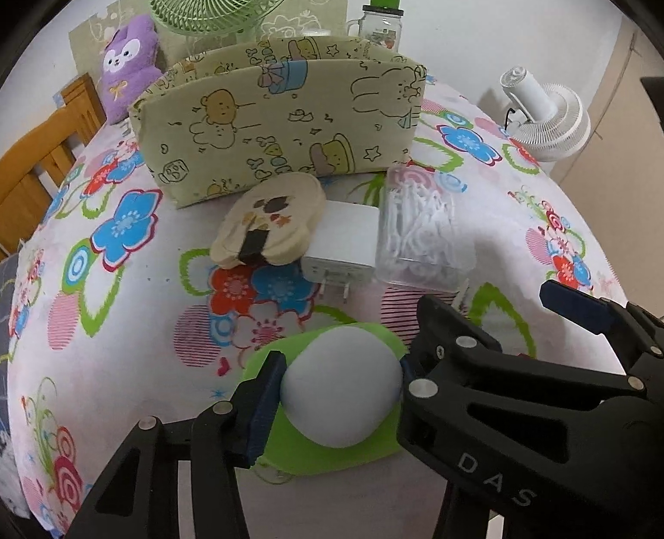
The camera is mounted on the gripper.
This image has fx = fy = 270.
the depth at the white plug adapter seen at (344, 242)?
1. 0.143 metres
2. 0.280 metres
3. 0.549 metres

1

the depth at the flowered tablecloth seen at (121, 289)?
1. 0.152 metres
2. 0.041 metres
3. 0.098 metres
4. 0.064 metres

1

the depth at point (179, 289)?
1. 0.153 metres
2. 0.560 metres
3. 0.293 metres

1

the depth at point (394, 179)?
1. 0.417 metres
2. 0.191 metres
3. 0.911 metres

2

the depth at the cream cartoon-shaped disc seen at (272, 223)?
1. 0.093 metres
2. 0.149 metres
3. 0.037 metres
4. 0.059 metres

2

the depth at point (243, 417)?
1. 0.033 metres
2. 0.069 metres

2

